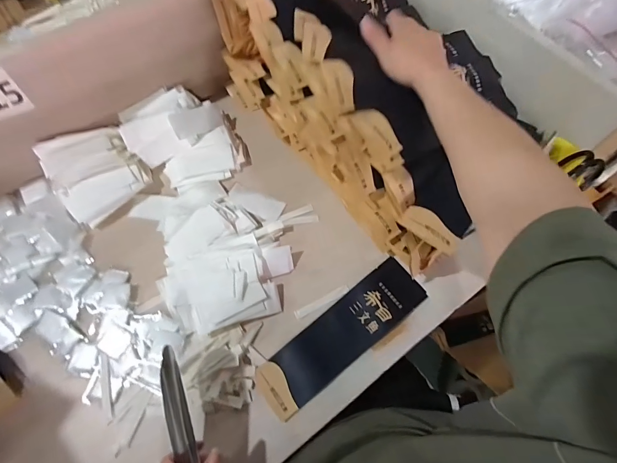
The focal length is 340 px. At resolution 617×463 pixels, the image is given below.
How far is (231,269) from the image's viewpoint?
1.659ft

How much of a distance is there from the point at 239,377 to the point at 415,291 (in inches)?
11.30

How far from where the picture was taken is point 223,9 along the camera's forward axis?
54.3 cm

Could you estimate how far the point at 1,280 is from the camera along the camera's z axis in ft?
1.703

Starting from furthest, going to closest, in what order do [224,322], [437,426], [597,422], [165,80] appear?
1. [165,80]
2. [224,322]
3. [437,426]
4. [597,422]

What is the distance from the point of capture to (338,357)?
0.481m

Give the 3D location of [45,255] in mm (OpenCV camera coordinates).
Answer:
(-414, 38, 530)

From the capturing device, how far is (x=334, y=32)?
517 millimetres

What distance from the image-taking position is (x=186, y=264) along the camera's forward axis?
513 millimetres

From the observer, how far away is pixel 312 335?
489 millimetres

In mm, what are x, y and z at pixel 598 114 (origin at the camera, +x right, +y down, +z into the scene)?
(384, -155, 445)

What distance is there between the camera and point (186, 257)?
51.6 centimetres

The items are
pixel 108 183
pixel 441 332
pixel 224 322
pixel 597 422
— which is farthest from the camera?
pixel 441 332

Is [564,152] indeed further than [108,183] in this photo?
No

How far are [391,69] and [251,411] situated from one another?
1.597 feet

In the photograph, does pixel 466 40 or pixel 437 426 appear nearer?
pixel 437 426

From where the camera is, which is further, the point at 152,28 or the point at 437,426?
the point at 152,28

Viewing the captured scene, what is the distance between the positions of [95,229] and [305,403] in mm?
434

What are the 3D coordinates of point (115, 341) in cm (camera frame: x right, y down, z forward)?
(-28.0, 15.9, 48.7)

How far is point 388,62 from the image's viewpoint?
432mm

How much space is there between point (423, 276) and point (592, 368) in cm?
33.6

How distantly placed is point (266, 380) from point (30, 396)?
1.056ft

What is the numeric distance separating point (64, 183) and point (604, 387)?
67.4cm
